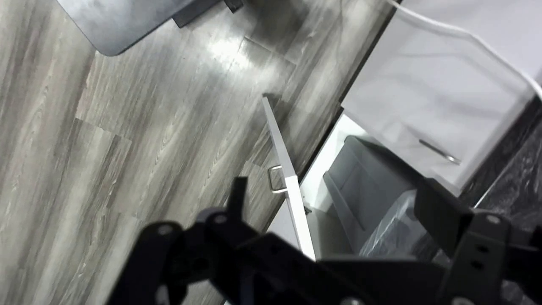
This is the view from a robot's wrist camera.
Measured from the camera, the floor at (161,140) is 128 centimetres away.
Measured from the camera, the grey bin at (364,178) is 99 centimetres away.
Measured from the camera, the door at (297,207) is 53 centimetres away.
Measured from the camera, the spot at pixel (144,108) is 123 centimetres away.
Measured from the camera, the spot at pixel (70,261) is 141 centimetres away.
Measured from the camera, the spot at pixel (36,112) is 118 centimetres away.
